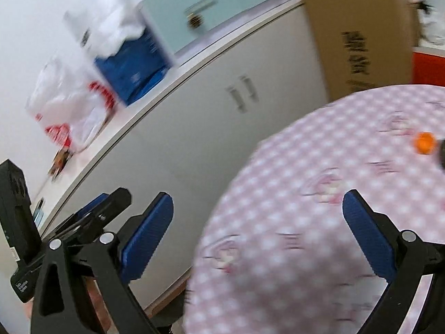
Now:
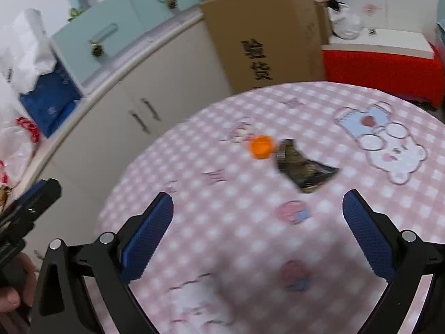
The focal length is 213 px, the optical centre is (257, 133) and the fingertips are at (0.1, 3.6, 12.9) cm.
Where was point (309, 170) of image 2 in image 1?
out of view
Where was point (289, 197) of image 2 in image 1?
out of view
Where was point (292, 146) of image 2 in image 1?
out of view
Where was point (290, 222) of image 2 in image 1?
out of view
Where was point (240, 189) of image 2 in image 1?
[411, 181]
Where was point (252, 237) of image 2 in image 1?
[425, 227]
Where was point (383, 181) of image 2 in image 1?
out of view
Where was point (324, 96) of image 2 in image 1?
out of view
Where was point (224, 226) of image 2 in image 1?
[400, 216]
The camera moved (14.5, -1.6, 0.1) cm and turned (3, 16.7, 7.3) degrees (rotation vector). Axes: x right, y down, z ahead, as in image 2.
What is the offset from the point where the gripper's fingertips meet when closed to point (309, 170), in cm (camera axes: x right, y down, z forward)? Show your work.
Match in image 1: out of view, so can't triangulate
Depth: about 21.1 cm
Right of the camera: about 5.3 cm
Down from the camera: about 3.8 cm
Offset = (right, down, depth) - fingertips = (5.3, 3.8, 21.1) - (0.1, 3.6, 12.9) = (5.2, 0.2, 8.2) cm
Would closing now pinch that exact spot? no
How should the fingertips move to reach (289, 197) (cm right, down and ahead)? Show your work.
Match in image 1: out of view, so can't triangulate
Depth: about 21.6 cm
Right of the camera: about 3.3 cm
Down from the camera: about 6.7 cm
Offset = (right, down, depth) - fingertips = (3.3, 6.7, 21.6) - (0.1, 3.6, 12.9) = (3.2, 3.1, 8.7) cm
Would closing now pinch that exact spot? no
